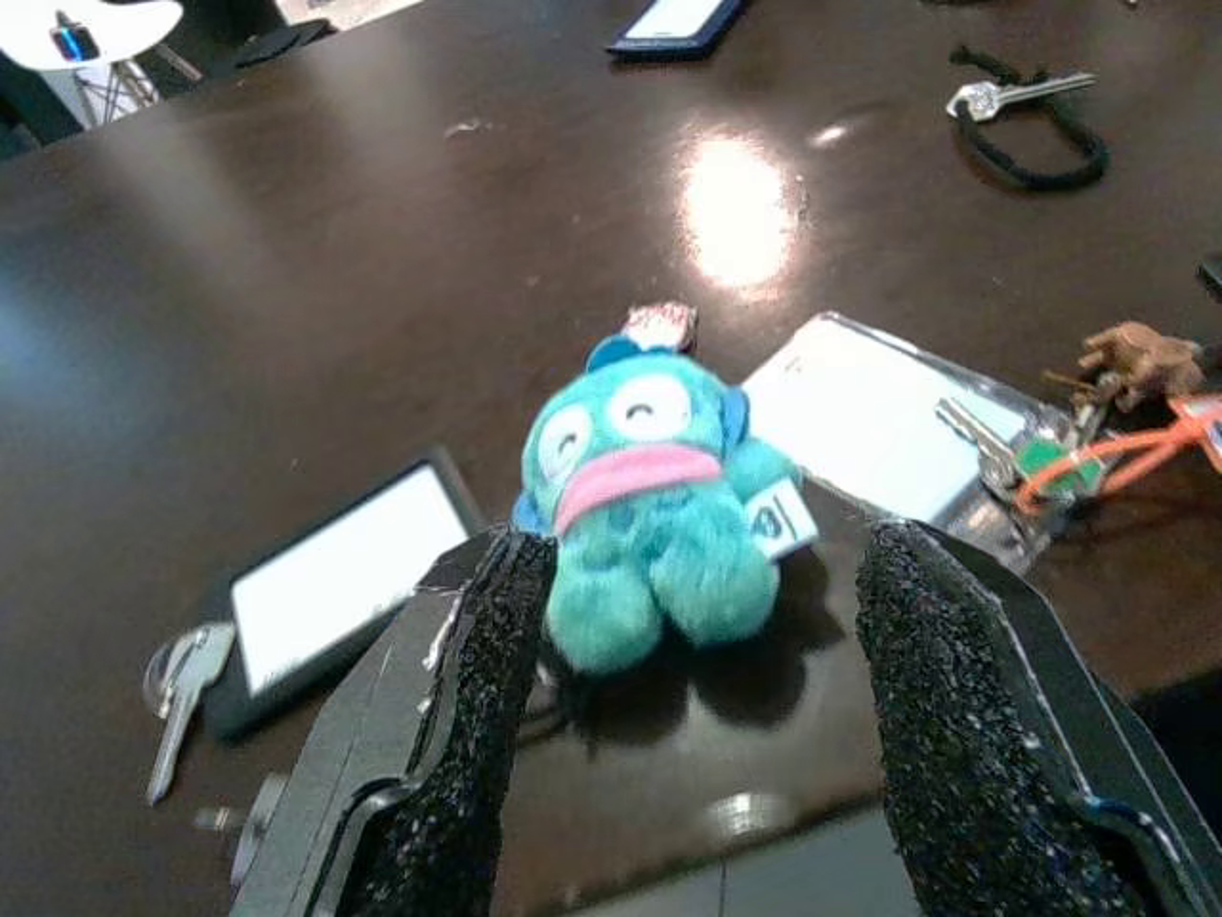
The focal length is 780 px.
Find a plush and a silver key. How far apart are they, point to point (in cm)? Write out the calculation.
Plush: at (642, 467), depth ≈ 19.9 cm
Silver key: at (201, 663), depth ≈ 24.2 cm
Difference in the image plane ≈ 15.0 cm
Depth difference = 24.2 - 19.9 = 4.3 cm
Straight-line distance = √(difference in the image plane² + depth difference²) = √(15.0² + 4.3²) = 15.6 cm
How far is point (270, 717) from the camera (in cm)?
22.7
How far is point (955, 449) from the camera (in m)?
0.225
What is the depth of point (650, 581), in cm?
19.1
